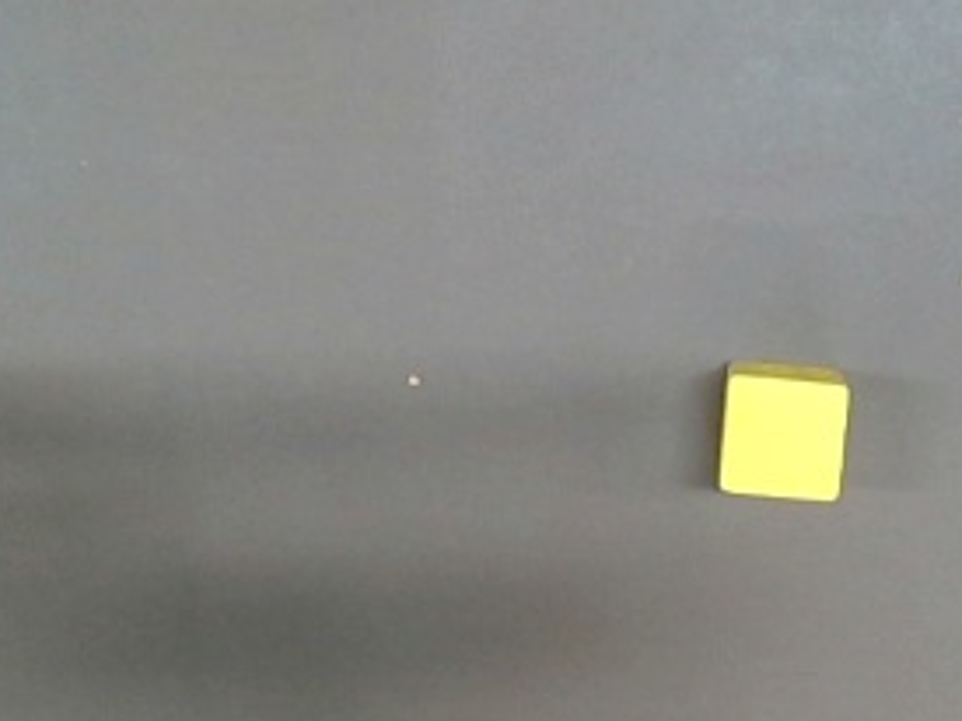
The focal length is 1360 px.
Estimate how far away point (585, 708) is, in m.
0.634
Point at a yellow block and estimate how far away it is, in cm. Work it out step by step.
Location: (785, 446)
Edges: (779, 494), (790, 366)
Apparent size = √((790 - 779)² + (494 - 366)²) = 128 px
Physical size ≈ 5.4 cm
Depth = focal length · physical size / apparent size = 1360 · 5.4 / 128 = 57.4 cm
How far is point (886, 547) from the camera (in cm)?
61.4
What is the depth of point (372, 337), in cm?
60.4
